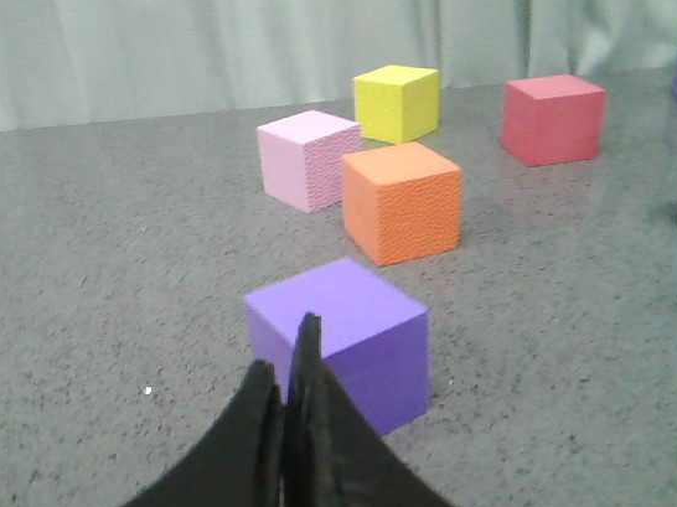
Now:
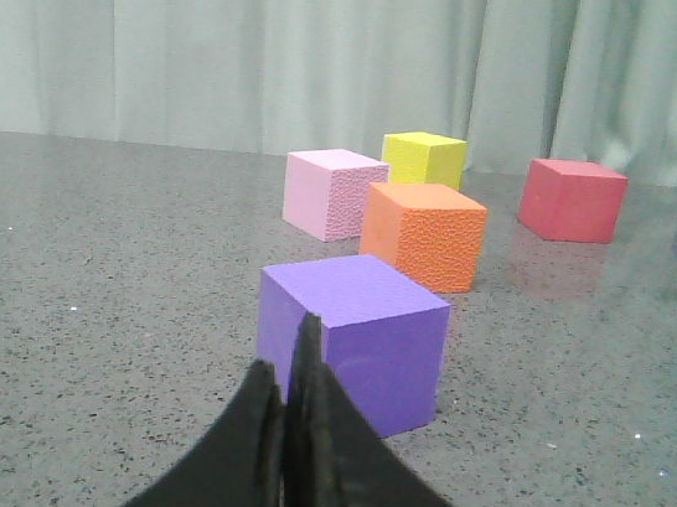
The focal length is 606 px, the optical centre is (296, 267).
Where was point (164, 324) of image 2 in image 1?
[166, 342]
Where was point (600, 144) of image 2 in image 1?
[579, 35]
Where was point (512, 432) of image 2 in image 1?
[507, 406]
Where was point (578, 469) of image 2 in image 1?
[571, 437]
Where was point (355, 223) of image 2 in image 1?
[336, 189]
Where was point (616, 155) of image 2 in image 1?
[597, 44]
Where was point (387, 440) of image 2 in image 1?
[388, 437]
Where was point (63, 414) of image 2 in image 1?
[86, 460]
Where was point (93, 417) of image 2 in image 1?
[113, 458]
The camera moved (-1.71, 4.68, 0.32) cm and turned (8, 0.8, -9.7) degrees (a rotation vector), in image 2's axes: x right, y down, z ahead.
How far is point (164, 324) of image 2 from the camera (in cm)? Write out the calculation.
Same point in image 1: (166, 342)
Lens distortion: small
With the camera's turn undone = (166, 342) rotated by (-8, -0.8, 9.7) degrees = (135, 405)
Shift in y = 405 − 324 = 81 px
Pixels from centre = 405 − 267 = 138 px
Depth = (focal length × move down − pixels from centre × move ahead) ÷ shift = (606 × 4.68 − 138 × 0.32) ÷ 81 = (2836.08 − 44.16) ÷ 81 = 2791.92 ÷ 81 = 34.5 cm
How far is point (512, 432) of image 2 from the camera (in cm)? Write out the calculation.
Same point in image 1: (507, 406)
Lens distortion: small
With the camera's turn undone = (507, 406) rotated by (-8, -0.8, 9.7) degrees = (472, 532)
Shift in y = 532 − 432 = 100 px
Pixels from centre = 532 − 267 = 265 px
Depth = (focal length × move down − pixels from centre × move ahead) ÷ shift = (606 × 4.68 − 265 × 0.32) ÷ 100 = (2836.08 − 84.8) ÷ 100 = 2751.28 ÷ 100 = 27.5 cm
